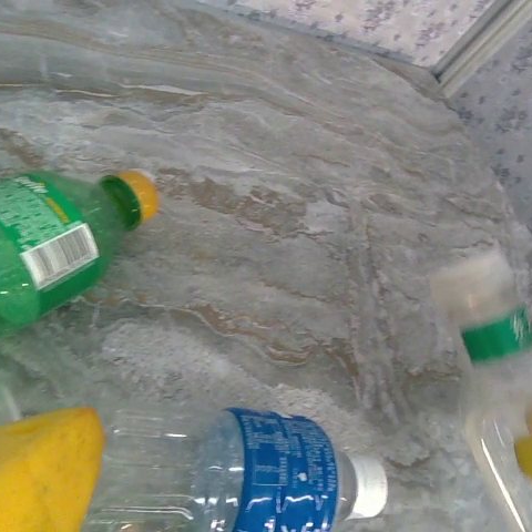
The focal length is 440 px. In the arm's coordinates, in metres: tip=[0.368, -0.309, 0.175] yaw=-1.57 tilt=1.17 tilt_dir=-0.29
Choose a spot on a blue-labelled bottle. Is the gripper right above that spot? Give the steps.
Blue-labelled bottle: pixel (274, 470)
Spot straight below the gripper: (132, 508)
Error right in the picture ~ 0.037 m
Error up in the picture ~ 0.010 m
Picture right, in the arm's axes = (cos(yaw), sin(yaw)) = (cos(-1.57), sin(-1.57)) = (0.001, -1.000)
Picture up, in the arm's axes = (-sin(yaw), cos(yaw)) = (1.000, 0.001)
Move = error right * picture right + error up * picture up = 0.037 * (0.001, -1.000) + 0.010 * (1.000, 0.001) = (0.010, -0.037) m
Goal = tip + move = (0.368, -0.309) + (0.010, -0.037) = (0.378, -0.346) m
Distance to move = sqrt(0.010**2 + (-0.037)**2) = 0.038 m
Lined up (within 0.02 m)? 0.038 >= 0.02, so no
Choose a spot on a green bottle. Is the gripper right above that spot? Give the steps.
Green bottle: pixel (18, 255)
Spot straight below the gripper: (132, 508)
Error right in the picture ~ -0.077 m
Error up in the picture ~ 0.075 m
Picture right, in the arm's axes = (cos(yaw), sin(yaw)) = (cos(-1.57), sin(-1.57)) = (0.001, -1.000)
Picture up, in the arm's axes = (-sin(yaw), cos(yaw)) = (1.000, 0.001)
Move = error right * picture right + error up * picture up = -0.077 * (0.001, -1.000) + 0.075 * (1.000, 0.001) = (0.075, 0.077) m
Goal = tip + move = (0.368, -0.309) + (0.075, 0.077) = (0.443, -0.232) m
Distance to move = sqrt(0.075**2 + 0.077**2) = 0.107 m
Lined up (within 0.02 m)? 0.107 >= 0.02, so no
